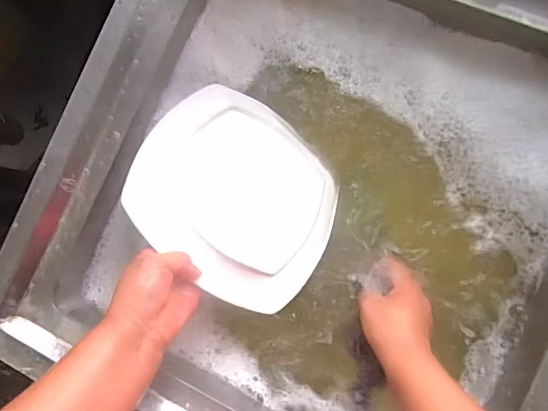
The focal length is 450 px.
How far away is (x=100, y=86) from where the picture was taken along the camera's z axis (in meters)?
0.511

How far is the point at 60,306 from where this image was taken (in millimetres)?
528

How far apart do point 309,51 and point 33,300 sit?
46.2cm

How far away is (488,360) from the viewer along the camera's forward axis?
557mm

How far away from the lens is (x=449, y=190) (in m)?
0.562

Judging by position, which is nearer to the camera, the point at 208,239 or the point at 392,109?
the point at 208,239

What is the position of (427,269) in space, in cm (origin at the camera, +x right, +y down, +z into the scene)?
(18.3, 7.7, 56.5)

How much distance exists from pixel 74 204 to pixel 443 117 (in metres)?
0.451

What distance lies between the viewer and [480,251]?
0.566 meters

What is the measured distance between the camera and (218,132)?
1.657ft

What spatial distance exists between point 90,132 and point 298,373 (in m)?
0.389

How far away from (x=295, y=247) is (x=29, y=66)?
80.2cm

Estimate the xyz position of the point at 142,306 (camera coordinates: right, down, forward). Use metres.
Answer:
(-0.120, 0.092, 0.402)

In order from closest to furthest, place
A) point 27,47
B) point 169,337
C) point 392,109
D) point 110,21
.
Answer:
point 169,337
point 110,21
point 392,109
point 27,47

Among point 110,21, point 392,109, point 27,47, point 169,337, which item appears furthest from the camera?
point 27,47

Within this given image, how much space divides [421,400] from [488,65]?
1.243ft

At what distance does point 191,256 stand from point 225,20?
31.6 cm

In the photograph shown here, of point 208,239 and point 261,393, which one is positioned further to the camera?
point 261,393

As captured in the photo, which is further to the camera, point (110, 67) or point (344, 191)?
point (344, 191)

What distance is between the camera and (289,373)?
0.567 m

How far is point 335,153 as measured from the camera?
0.581 meters

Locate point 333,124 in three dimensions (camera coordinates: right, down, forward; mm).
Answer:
(74, -103, 578)

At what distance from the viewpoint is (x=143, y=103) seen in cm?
52.8
